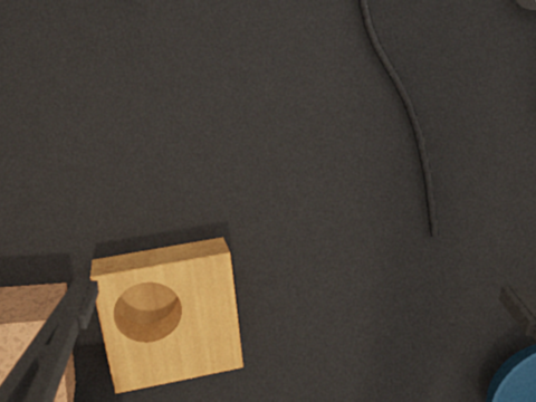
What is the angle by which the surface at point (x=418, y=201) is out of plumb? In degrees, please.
90
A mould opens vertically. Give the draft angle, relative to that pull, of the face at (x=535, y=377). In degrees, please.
90
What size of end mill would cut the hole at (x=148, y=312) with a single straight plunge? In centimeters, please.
3.6
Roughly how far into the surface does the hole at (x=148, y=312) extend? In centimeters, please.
1.9
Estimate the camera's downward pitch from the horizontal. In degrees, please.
66
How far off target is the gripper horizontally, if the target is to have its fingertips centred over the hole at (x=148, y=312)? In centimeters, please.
8.5
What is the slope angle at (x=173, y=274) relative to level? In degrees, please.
0
